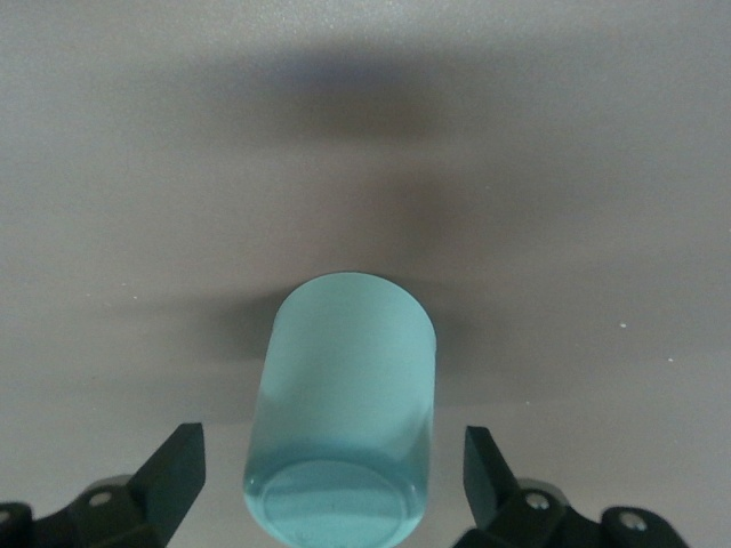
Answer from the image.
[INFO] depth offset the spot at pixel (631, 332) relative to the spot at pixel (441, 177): 0.028 m
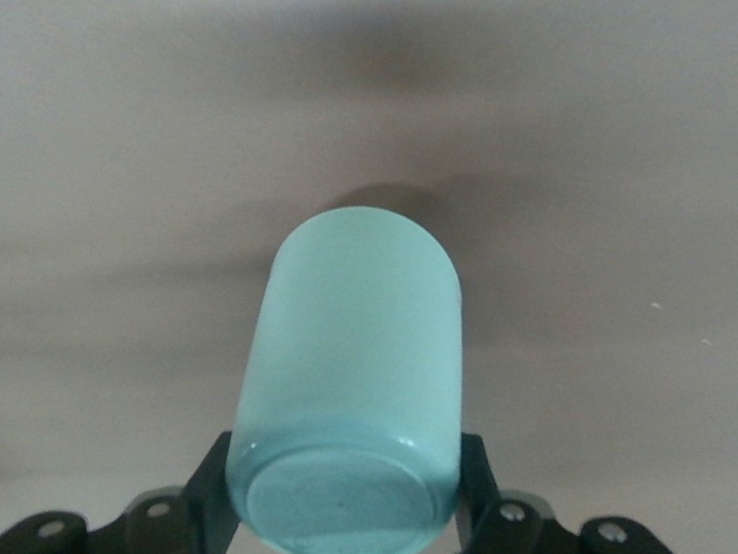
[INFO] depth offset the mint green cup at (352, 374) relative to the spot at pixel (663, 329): -0.103 m
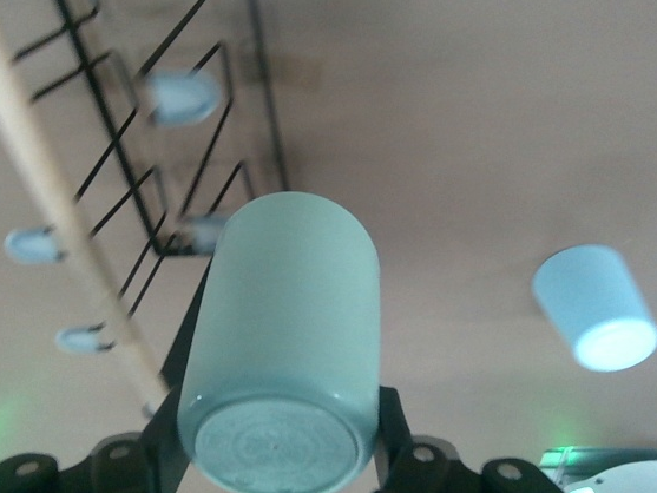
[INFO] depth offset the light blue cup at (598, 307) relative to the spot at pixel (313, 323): 0.215 m
